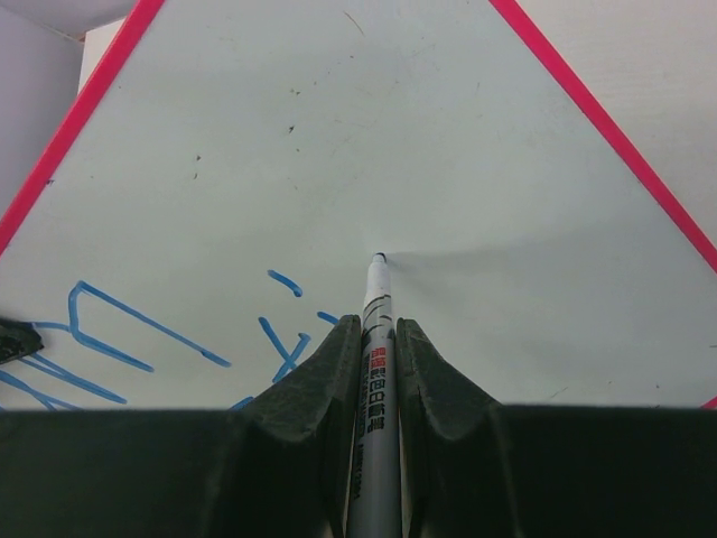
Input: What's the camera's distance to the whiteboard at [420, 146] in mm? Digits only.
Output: 172
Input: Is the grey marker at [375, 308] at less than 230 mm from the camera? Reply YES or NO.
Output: YES.
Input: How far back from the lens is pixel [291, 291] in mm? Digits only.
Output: 195
